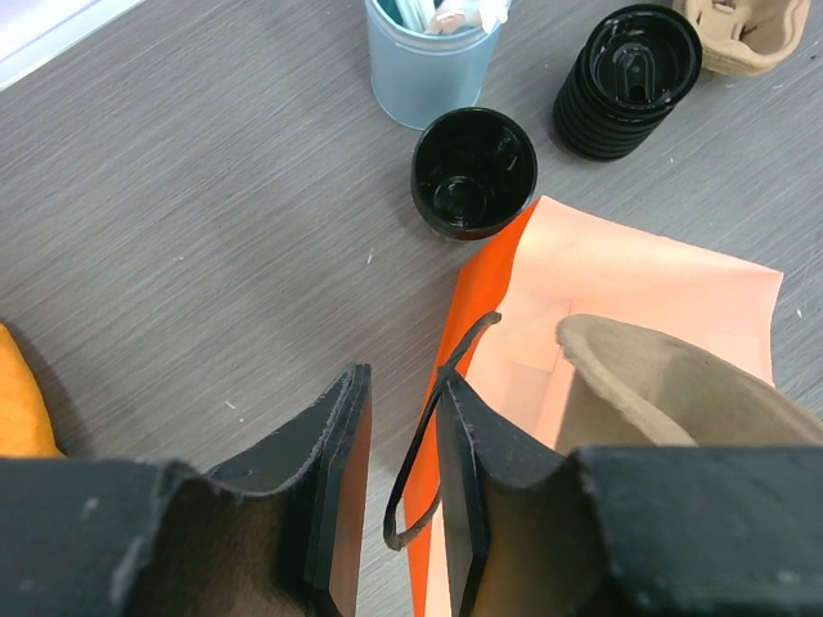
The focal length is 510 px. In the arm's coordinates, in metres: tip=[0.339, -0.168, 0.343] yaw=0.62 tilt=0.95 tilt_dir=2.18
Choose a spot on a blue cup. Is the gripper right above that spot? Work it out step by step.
Blue cup: at (427, 76)
Where the gripper would land: (399, 355)
Gap right in the image ≈ 0.020 m
Gap up in the image ≈ 0.213 m
Image right, in the arm's axes = (cos(yaw), sin(yaw)) = (cos(0.62), sin(0.62)) = (0.814, 0.581)
Image up, in the arm's axes = (-sin(yaw), cos(yaw)) = (-0.581, 0.814)
Move = gap right × image right + gap up × image up = 0.020 × (0.814, 0.581) + 0.213 × (-0.581, 0.814) = (-0.107, 0.185) m
New position = tip + move = (0.339, -0.168) + (-0.107, 0.185) = (0.232, 0.017) m
Length of the move = √((-0.107)² + 0.185²) = 0.214 m
Lined up (within 0.02 m)? 0.214 ≥ 0.02, so no
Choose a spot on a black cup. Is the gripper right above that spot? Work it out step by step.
Black cup: at (476, 160)
Where the gripper would land: (399, 355)
Gap right in the image ≈ 0.061 m
Gap up in the image ≈ 0.159 m
Image right, in the arm's axes = (cos(yaw), sin(yaw)) = (cos(0.62), sin(0.62)) = (0.814, 0.581)
Image up, in the arm's axes = (-sin(yaw), cos(yaw)) = (-0.581, 0.814)
Move = gap right × image right + gap up × image up = 0.061 × (0.814, 0.581) + 0.159 × (-0.581, 0.814) = (-0.043, 0.165) m
New position = tip + move = (0.339, -0.168) + (-0.043, 0.165) = (0.296, -0.003) m
Length of the move = √((-0.043)² + 0.165²) = 0.171 m
Lined up (within 0.02 m)? 0.171 ≥ 0.02, so no
